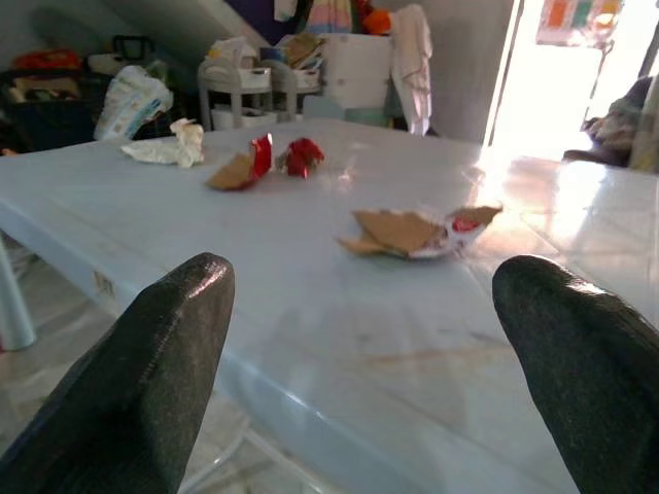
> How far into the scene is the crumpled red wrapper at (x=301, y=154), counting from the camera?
22.9 inches
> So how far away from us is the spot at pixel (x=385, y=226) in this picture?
15.7 inches
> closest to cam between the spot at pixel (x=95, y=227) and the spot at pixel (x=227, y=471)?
The spot at pixel (x=95, y=227)
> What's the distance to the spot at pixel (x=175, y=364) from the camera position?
2.6 inches
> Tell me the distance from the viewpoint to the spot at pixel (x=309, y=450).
8.0 inches
